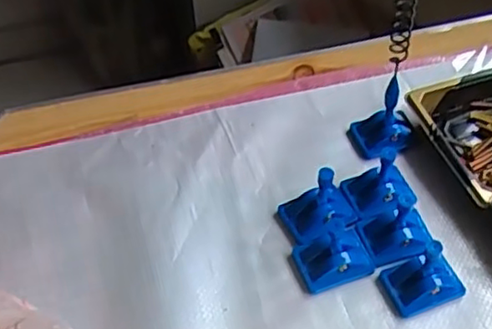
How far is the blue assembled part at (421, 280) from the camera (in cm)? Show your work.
Edge pixels: (388, 302), (452, 268)
Real size ≈ 4.3 cm
Size in pixels = √((452 - 388)² + (302 - 268)²) = 72 px
Focal length ≈ 640 px
Depth = focal length · real size / size in pixels = 640 · 4.3 / 72 = 38.2 cm
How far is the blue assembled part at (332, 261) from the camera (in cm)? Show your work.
Edge pixels: (297, 277), (365, 243)
Real size ≈ 4.7 cm
Size in pixels = √((365 - 297)² + (277 - 243)²) = 76 px
Depth = focal length · real size / size in pixels = 640 · 4.7 / 76 = 39.6 cm
